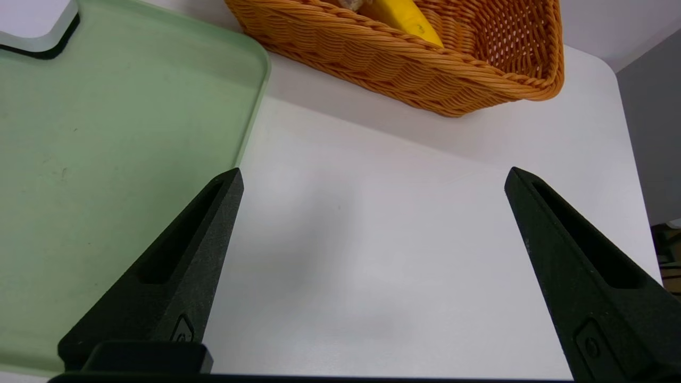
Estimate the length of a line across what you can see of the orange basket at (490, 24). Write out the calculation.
Actual span ≈ 22.4 cm
Opposite edges: (290, 58), (563, 58)
Apparent span = 563 − 290 = 273 px
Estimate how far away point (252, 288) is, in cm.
23.2
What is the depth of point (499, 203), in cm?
31.1
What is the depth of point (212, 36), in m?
0.294
